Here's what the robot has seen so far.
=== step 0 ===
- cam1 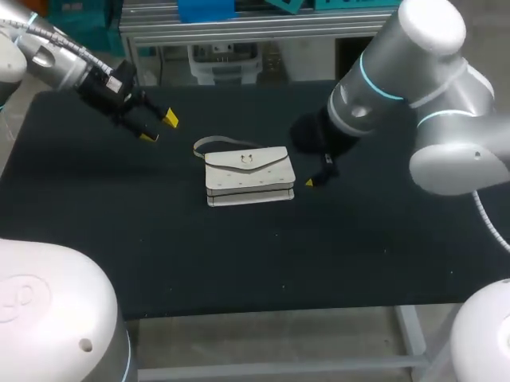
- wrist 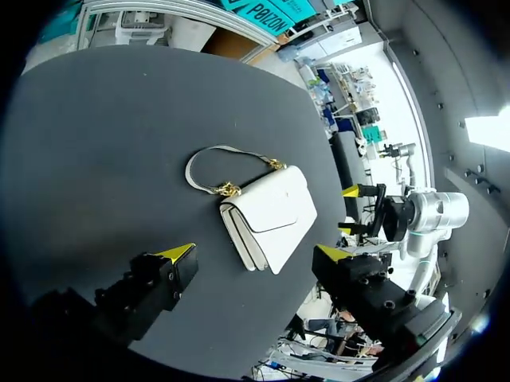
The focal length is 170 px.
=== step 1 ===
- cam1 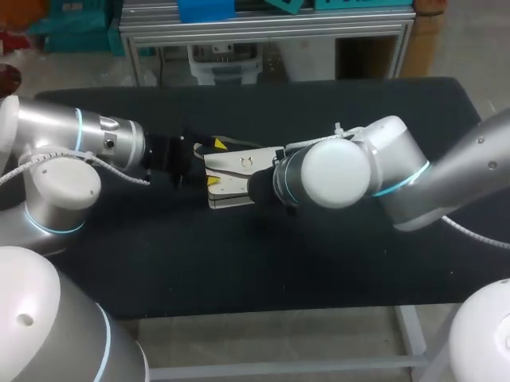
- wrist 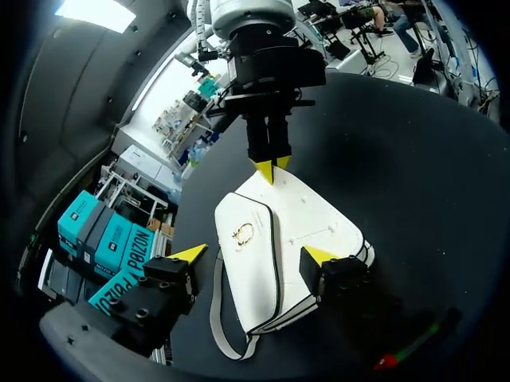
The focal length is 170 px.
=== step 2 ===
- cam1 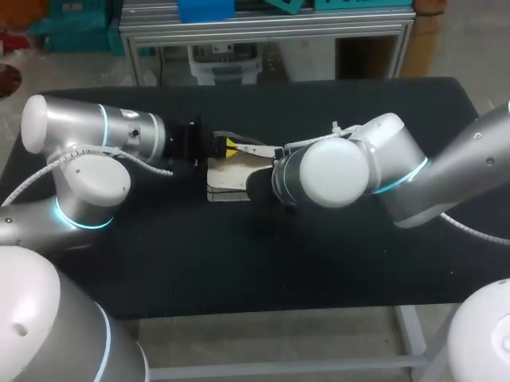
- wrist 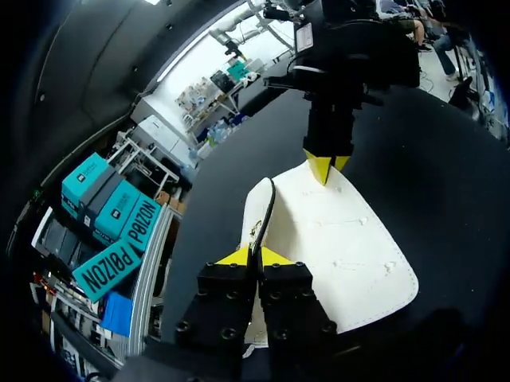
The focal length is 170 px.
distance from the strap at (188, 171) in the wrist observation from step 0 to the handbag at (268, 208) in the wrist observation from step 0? About 134 millimetres apart.
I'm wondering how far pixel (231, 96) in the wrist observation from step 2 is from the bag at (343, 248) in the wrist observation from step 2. Roughly 5114 millimetres.
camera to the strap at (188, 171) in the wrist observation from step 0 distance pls About 232 millimetres from the camera.
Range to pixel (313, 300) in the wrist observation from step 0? That's 2182 millimetres.
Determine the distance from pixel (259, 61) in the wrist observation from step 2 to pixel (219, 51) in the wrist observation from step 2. About 1376 millimetres apart.
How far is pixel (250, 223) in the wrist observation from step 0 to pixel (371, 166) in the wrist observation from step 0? Roughly 5273 millimetres.
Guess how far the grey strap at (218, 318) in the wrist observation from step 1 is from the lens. 205 millimetres or so.
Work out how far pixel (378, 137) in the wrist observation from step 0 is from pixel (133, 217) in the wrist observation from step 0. It's about 5394 millimetres.
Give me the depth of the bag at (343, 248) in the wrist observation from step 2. It's roughly 134 millimetres from the lens.
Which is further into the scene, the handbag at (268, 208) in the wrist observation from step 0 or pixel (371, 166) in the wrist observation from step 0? Pixel (371, 166) in the wrist observation from step 0 is more distant.
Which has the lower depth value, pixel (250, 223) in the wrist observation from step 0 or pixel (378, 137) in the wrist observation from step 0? Pixel (250, 223) in the wrist observation from step 0, it seems.
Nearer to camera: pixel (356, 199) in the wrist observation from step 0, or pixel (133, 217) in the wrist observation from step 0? Should be pixel (133, 217) in the wrist observation from step 0.
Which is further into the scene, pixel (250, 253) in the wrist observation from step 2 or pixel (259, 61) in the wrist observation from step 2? Farther: pixel (259, 61) in the wrist observation from step 2
